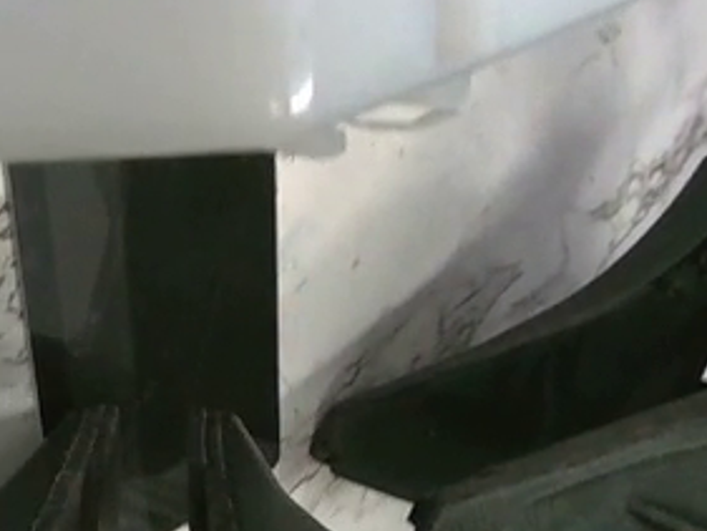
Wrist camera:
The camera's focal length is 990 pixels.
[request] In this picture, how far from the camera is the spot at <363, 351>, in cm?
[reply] 21.0 centimetres
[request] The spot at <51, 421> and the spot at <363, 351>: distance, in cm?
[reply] 8.2 centimetres
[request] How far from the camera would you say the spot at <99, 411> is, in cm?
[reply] 13.6 centimetres
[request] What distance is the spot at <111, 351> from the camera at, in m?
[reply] 0.150 metres
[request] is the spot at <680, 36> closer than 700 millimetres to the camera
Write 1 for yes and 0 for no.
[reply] 1
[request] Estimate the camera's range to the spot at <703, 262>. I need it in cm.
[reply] 22.6 centimetres
